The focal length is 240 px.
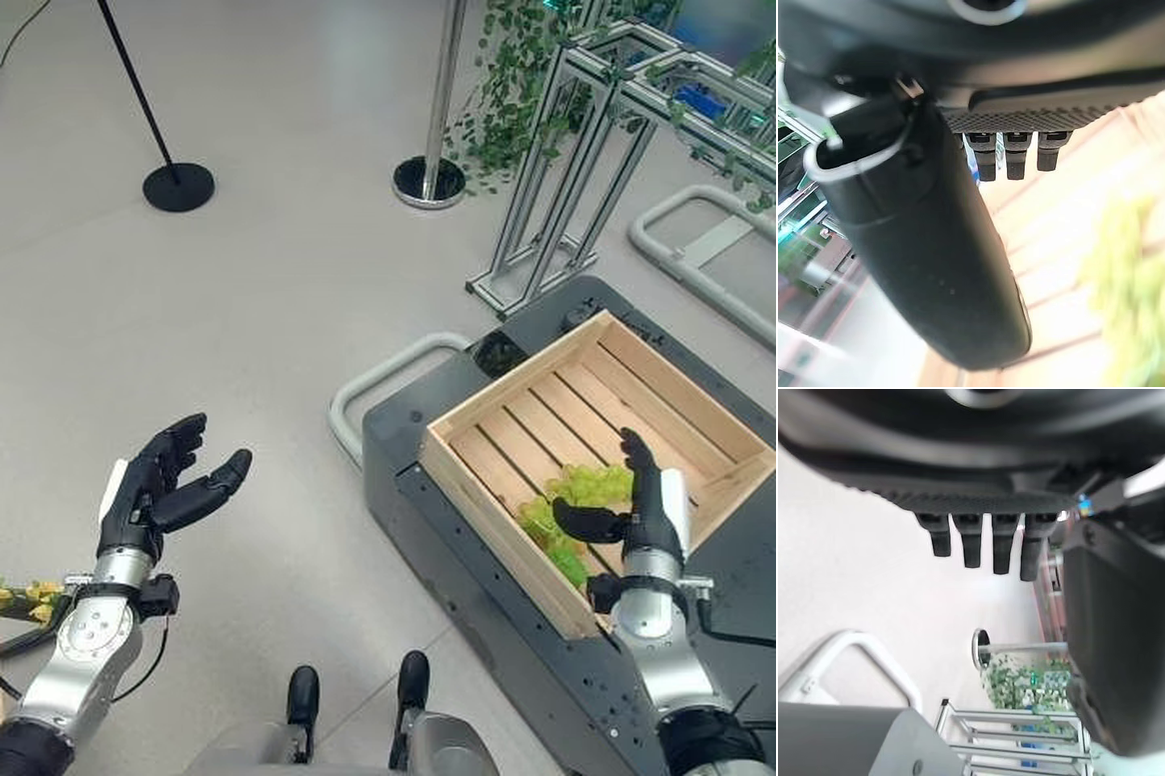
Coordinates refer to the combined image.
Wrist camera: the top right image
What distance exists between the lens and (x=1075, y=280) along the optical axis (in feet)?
1.08

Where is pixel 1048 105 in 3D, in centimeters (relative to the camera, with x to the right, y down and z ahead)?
(2.0, -2.3, 6.2)

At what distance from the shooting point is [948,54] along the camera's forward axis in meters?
0.05

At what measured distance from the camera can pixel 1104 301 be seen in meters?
0.27

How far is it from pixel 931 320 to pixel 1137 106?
1.172ft

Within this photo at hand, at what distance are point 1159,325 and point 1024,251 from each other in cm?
26.9

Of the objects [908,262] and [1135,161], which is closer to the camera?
[908,262]

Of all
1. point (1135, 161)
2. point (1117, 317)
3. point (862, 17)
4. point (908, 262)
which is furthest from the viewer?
point (1135, 161)

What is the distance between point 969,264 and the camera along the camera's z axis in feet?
0.23

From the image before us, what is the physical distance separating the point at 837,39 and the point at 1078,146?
1.386 ft

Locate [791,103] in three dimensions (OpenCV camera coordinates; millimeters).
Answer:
(-39, -20, 55)

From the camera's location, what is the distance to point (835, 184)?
5.4 centimetres

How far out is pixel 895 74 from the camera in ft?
0.17

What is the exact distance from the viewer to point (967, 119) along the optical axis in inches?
2.91

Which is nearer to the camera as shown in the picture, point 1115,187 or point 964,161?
point 964,161

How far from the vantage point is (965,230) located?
6.6cm

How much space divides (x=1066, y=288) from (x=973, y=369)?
283 mm

